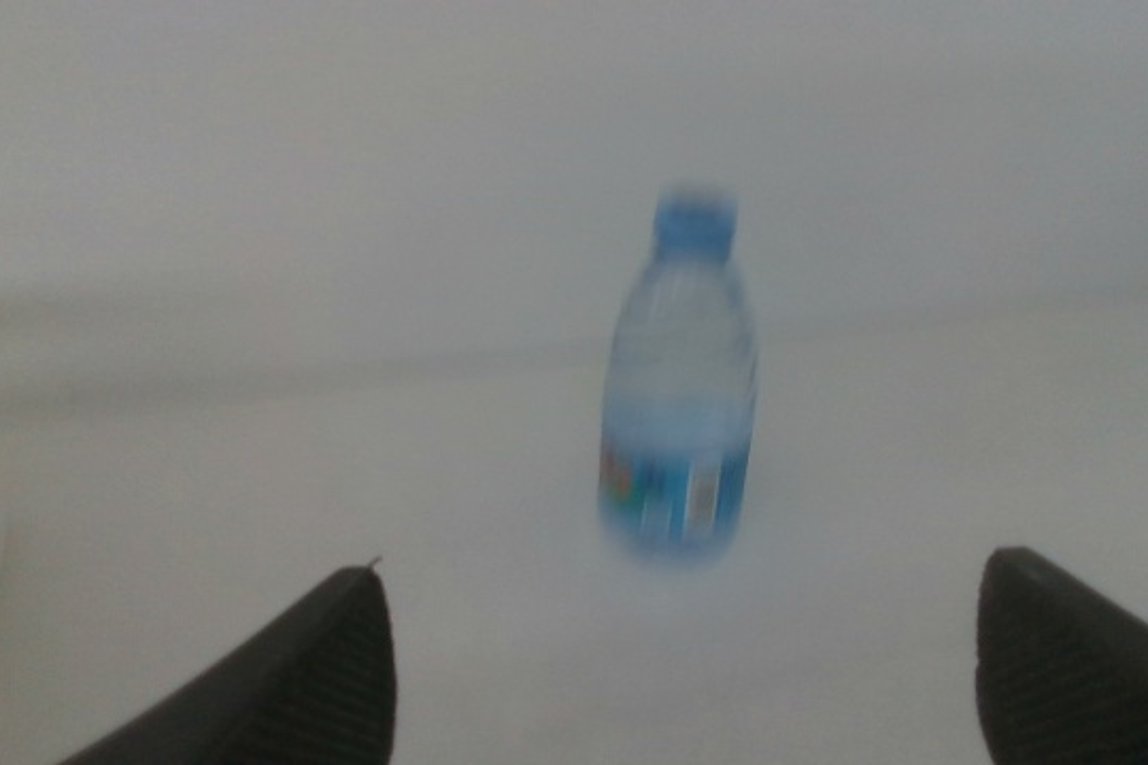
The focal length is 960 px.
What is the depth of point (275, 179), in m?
0.489
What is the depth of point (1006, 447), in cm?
53.5
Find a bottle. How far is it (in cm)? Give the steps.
Location: (677, 417)
Edges: (608, 364), (752, 377)
Apparent size = √((752 − 608)² + (377 − 364)²) = 145 px
Physical size ≈ 5.8 cm
Depth = focal length × physical size ÷ apparent size = 960 × 5.8 ÷ 145 = 38.4 cm
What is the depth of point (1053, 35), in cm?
61.2
